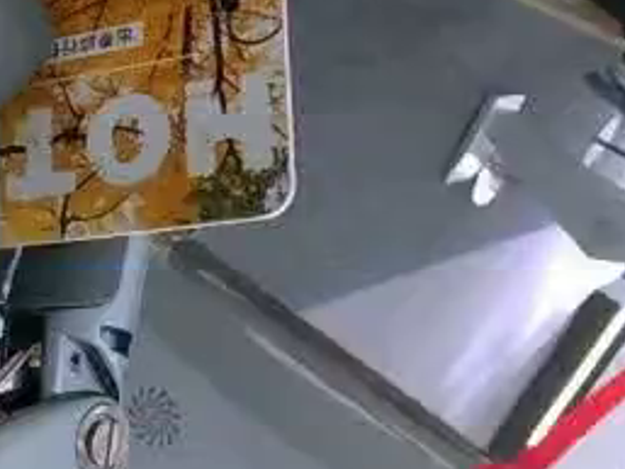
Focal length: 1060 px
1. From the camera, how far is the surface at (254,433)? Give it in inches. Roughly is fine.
57 inches.
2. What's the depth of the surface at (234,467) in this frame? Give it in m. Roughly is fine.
1.45 metres.
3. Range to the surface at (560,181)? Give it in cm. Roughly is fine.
369 centimetres.
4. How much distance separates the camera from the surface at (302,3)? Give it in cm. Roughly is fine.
231 centimetres.
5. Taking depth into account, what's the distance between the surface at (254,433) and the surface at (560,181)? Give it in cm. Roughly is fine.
245 centimetres.
